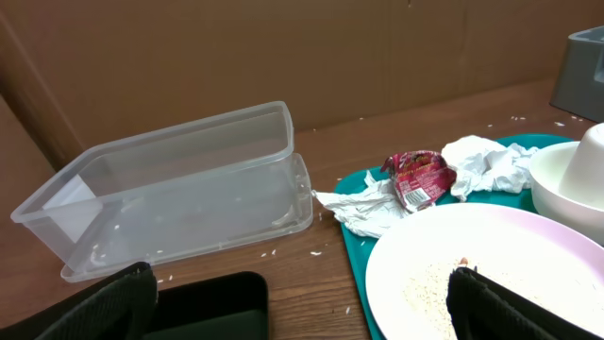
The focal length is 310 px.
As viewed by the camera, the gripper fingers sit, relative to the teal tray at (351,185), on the left.
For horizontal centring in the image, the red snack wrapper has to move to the left.
